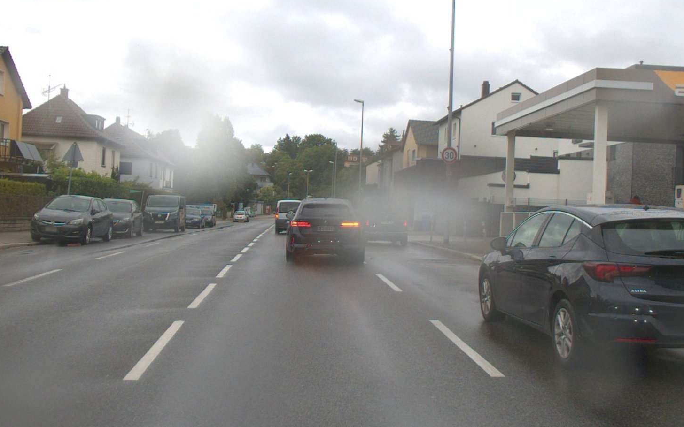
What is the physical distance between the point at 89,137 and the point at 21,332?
56098mm

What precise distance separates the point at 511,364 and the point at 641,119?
2341cm

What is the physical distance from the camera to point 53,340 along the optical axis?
7.71 m

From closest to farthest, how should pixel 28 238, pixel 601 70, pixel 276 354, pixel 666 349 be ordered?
pixel 666 349 → pixel 276 354 → pixel 601 70 → pixel 28 238

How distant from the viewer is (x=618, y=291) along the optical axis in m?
6.24

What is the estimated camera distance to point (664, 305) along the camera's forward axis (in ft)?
20.1

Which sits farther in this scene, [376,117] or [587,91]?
[376,117]

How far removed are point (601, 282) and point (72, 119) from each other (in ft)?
204

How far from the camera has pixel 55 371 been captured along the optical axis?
641cm

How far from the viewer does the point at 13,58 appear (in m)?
43.2

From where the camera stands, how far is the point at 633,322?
596cm

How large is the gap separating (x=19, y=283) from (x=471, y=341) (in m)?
7.80

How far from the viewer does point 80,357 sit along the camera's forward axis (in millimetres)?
6961

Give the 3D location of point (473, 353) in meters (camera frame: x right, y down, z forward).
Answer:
(1.26, 1.28, 7.35)

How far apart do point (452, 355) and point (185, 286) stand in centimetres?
627

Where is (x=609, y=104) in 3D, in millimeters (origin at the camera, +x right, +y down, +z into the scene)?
(7978, -3103, 22866)

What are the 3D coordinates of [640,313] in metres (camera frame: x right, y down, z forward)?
(2.34, 0.75, 6.09)

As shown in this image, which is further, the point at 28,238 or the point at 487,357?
the point at 28,238

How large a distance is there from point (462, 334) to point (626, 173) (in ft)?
110

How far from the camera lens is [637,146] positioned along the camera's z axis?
3822cm

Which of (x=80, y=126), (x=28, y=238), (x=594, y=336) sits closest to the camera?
(x=594, y=336)

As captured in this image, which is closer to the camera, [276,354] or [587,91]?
[276,354]

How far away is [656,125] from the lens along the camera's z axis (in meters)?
29.4
